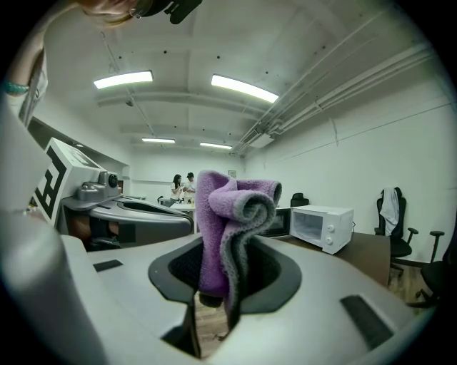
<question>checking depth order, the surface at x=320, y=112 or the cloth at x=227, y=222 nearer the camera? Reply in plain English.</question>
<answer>Going with the cloth at x=227, y=222.</answer>
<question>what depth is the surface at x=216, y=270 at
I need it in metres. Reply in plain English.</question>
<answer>It's roughly 0.07 metres from the lens.</answer>
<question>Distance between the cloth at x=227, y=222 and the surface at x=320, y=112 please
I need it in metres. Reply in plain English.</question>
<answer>3.25 metres</answer>
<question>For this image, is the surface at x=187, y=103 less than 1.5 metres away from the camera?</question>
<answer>nope</answer>
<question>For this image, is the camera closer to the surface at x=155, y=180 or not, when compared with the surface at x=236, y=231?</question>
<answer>nope</answer>
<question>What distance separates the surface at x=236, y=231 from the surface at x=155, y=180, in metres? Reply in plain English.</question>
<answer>Just about 5.47 metres.</answer>
